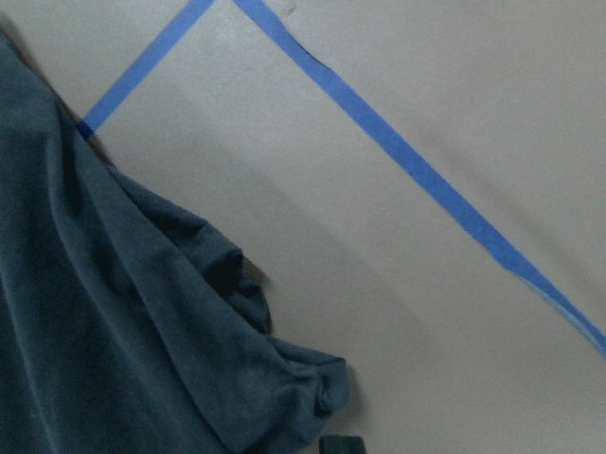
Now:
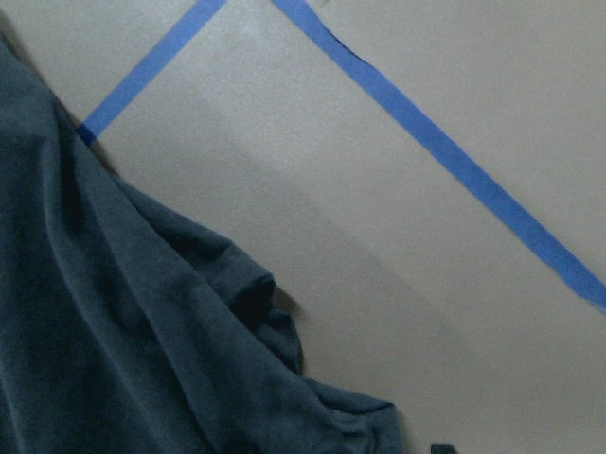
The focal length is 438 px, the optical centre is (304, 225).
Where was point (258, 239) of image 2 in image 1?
[233, 220]
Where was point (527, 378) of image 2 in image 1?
[460, 339]
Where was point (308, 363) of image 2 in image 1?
[275, 326]
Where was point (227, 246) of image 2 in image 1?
[203, 225]
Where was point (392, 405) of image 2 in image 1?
[343, 360]
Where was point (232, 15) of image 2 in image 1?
[210, 24]
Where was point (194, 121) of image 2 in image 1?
[178, 118]
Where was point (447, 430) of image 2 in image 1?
[391, 383]
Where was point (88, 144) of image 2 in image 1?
[86, 138]
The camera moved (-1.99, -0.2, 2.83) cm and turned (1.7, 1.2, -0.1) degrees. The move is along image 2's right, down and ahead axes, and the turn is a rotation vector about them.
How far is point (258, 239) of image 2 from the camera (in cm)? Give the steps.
Same point in image 1: (233, 220)
Lens distortion: small
With the camera's turn undone = (233, 220) rotated by (-1.7, -1.2, 0.1) degrees = (224, 233)
Disparity in x = 224 - 258 = -34 px
Pixels from centre = 224 - 304 = -80 px
Depth = (focal length · move right - pixels from centre · move ahead) / disparity = (438 · (-1.99) - (-80) · 2.83) / (-34) = (-871.62 - (-226.4)) / (-34) = -645.22 / (-34) = 19.0 cm
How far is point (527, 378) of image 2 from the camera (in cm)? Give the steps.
Same point in image 1: (460, 339)
Lens distortion: small
With the camera's turn undone = (460, 339) rotated by (-1.7, -1.2, 0.1) degrees = (451, 352)
Disparity in x = 451 - 527 = -76 px
Pixels from centre = 451 - 304 = 147 px
Depth = (focal length · move right - pixels from centre · move ahead) / disparity = (438 · (-1.99) - 147 · 2.83) / (-76) = (-871.62 - 416.01) / (-76) = -1287.63 / (-76) = 16.9 cm
